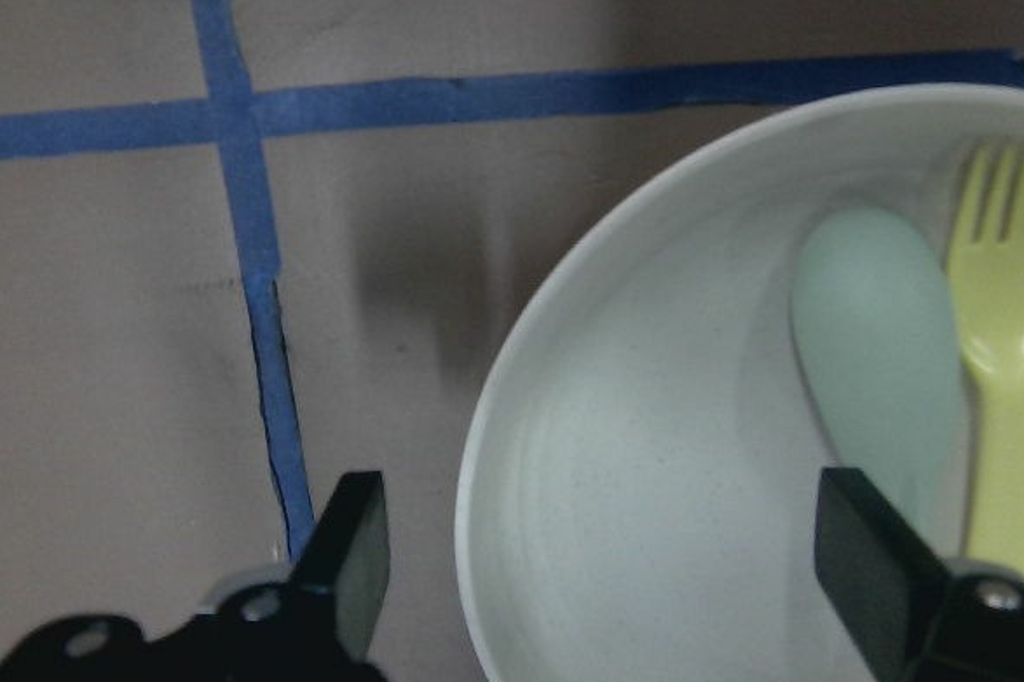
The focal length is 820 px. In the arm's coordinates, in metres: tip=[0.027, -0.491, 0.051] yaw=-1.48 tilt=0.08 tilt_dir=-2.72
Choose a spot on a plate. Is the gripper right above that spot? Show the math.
Plate: at (646, 443)
Going straight down, the gripper lands at: (587, 404)
Offset right in the image ≈ 0.015 m
Offset up in the image ≈ -0.012 m
Image right, in the arm's axes = (cos(yaw), sin(yaw)) = (cos(-1.48), sin(-1.48)) = (0.091, -0.996)
Image up, in the arm's axes = (-sin(yaw), cos(yaw)) = (0.996, 0.091)
Move = offset right × image right + offset up × image up = 0.015 × (0.091, -0.996) + (-0.012) × (0.996, 0.091) = (-0.011, -0.016) m
Goal = tip + move = (0.027, -0.491) + (-0.011, -0.016) = (0.016, -0.507) m
Length of the move = √((-0.011)² + (-0.016)²) = 0.019 m
Lined up (within 0.02 m)? 0.019 < 0.02, so yes
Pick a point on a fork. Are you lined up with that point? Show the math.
Fork: at (1007, 241)
Going straight down, the gripper lands at: (587, 404)
Offset right in the image ≈ 0.092 m
Offset up in the image ≈ 0.041 m
Image right, in the arm's axes = (cos(yaw), sin(yaw)) = (cos(-1.48), sin(-1.48)) = (0.091, -0.996)
Image up, in the arm's axes = (-sin(yaw), cos(yaw)) = (0.996, 0.091)
Move = offset right × image right + offset up × image up = 0.092 × (0.091, -0.996) + 0.041 × (0.996, 0.091) = (0.049, -0.088) m
Goal = tip + move = (0.027, -0.491) + (0.049, -0.088) = (0.076, -0.579) m
Length of the move = √(0.049² + (-0.088)²) = 0.101 m
Lined up (within 0.02 m)? 0.101 ≥ 0.02, so no
